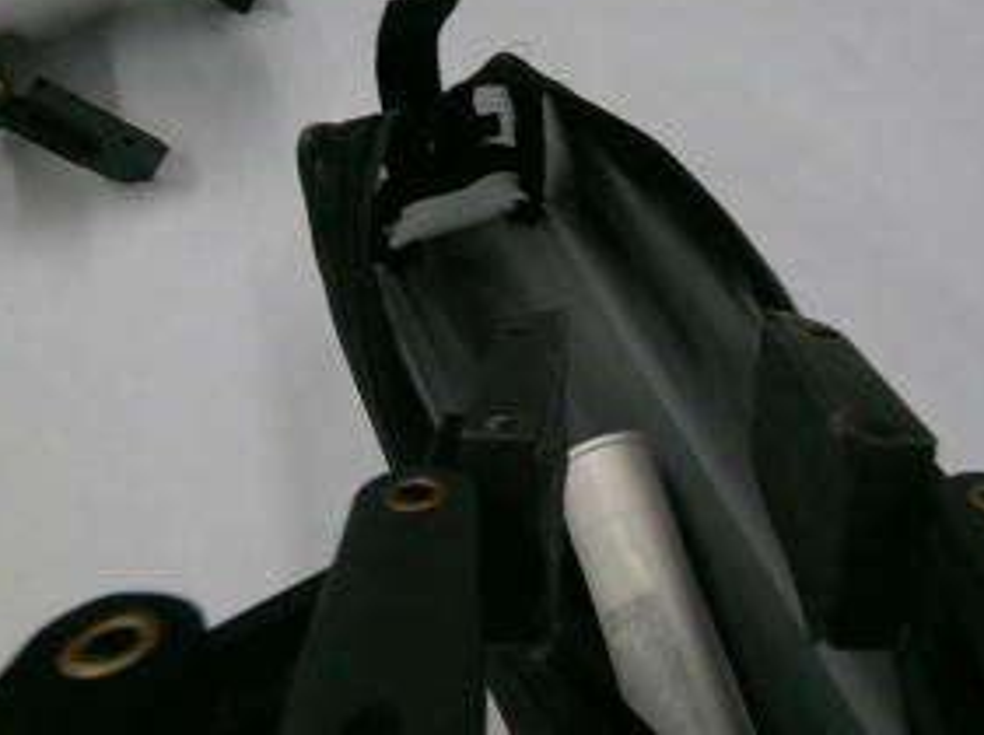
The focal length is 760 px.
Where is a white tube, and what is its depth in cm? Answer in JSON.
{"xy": [677, 687], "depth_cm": 16.0}
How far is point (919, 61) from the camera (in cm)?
28.7
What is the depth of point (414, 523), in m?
0.066
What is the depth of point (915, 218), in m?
0.247
